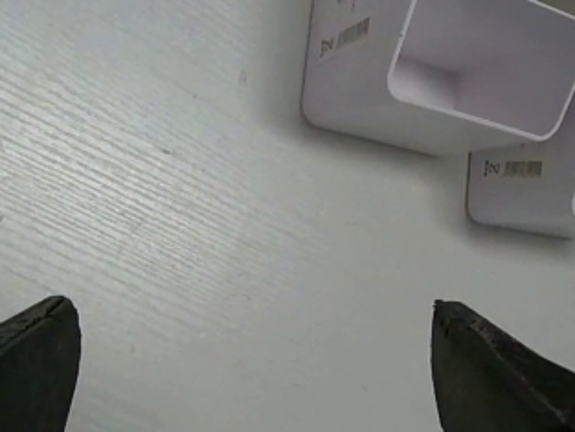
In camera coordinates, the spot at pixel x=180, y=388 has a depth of 31.1 centimetres.
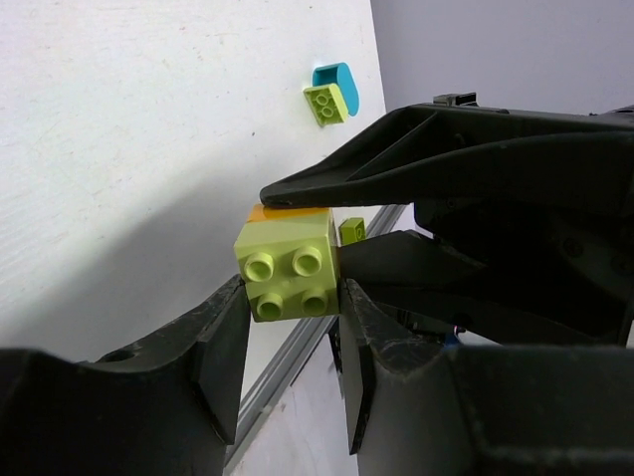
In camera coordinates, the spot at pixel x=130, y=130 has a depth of 24.5 centimetres.
